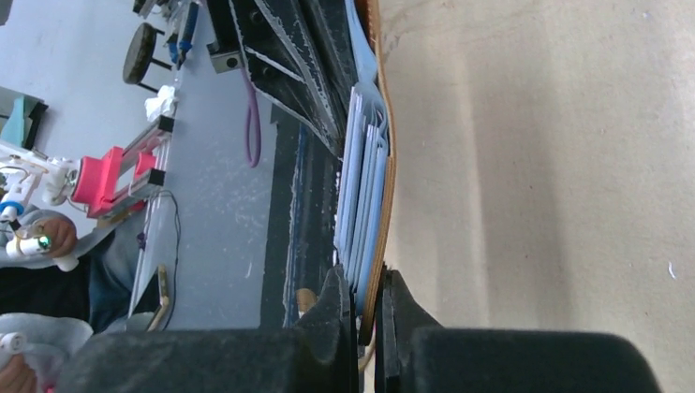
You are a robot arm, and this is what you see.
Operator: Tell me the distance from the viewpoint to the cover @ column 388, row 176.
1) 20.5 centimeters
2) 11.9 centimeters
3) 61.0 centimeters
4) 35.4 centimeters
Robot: 2
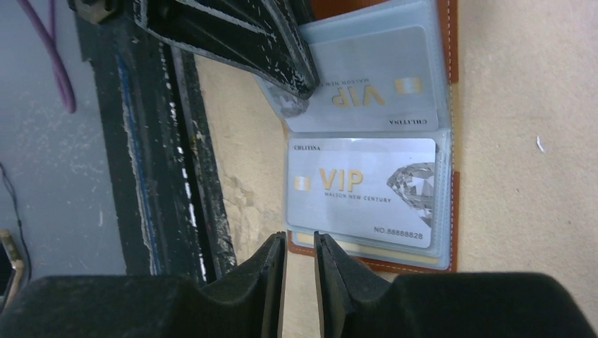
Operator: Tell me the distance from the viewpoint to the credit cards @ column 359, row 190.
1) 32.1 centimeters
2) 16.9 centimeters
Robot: 2
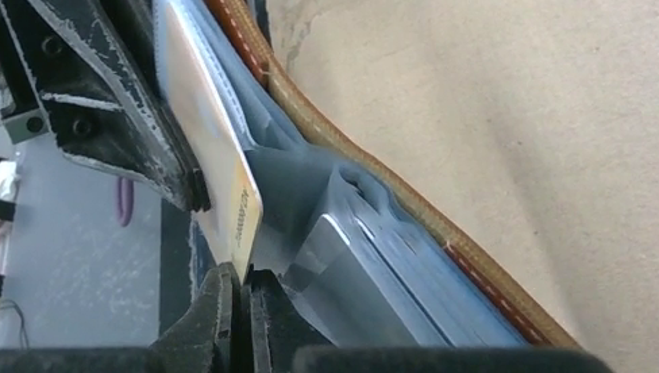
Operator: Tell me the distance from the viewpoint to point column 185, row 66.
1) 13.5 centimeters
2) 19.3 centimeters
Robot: 1
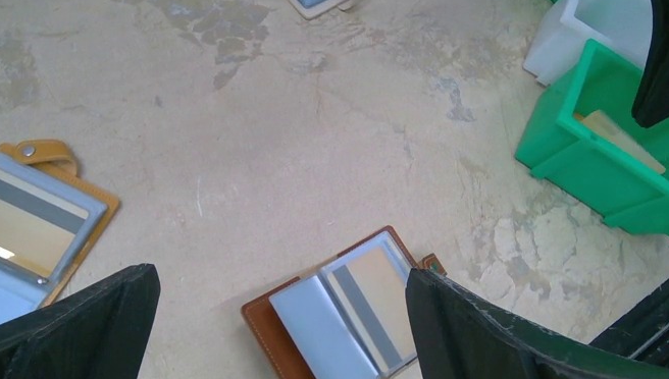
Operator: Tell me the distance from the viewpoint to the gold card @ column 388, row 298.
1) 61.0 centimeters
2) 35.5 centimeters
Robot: 2
